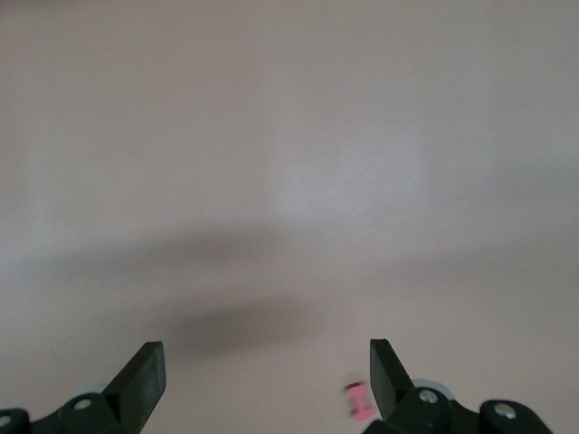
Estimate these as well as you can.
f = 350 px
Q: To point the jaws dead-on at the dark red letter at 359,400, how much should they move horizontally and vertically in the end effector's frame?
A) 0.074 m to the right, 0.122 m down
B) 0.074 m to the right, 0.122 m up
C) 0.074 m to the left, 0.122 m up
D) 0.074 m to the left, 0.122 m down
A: A
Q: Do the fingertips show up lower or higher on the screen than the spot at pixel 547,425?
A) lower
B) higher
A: B
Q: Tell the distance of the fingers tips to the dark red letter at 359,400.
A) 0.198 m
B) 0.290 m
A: A
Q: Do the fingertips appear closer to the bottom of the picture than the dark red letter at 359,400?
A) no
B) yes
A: A
